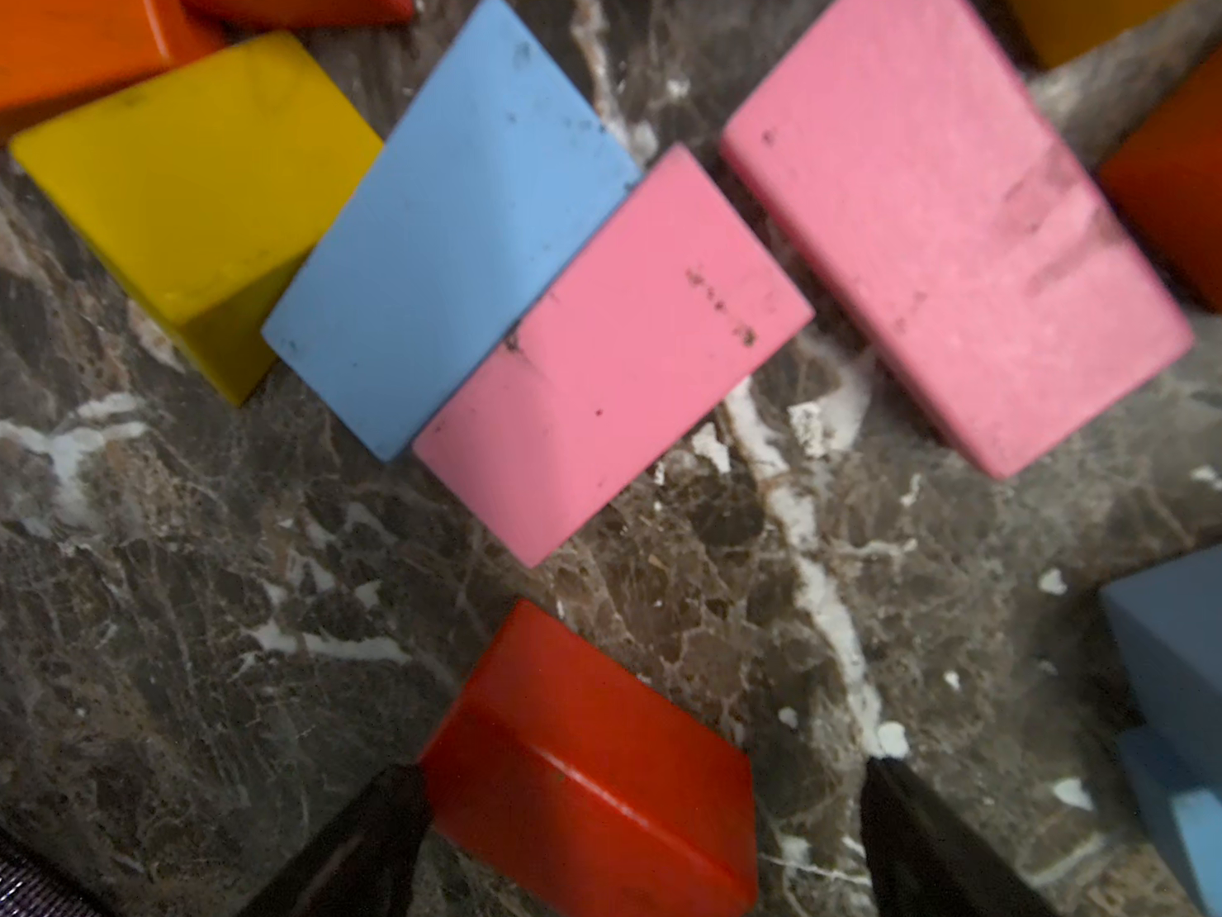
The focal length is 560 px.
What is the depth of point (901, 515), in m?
0.098
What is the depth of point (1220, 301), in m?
0.076
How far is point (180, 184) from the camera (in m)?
0.077
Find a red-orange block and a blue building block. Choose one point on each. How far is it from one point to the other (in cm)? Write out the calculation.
Red-orange block: at (584, 787), depth ≈ 8.9 cm
Blue building block: at (502, 175), depth ≈ 7.6 cm
Offset across the image ≈ 8.6 cm
Depth offset = 8.9 - 7.6 = 1.3 cm
Total distance = √(offset across the image² + depth offset²) = √(8.6² + 1.3²) = 8.7 cm
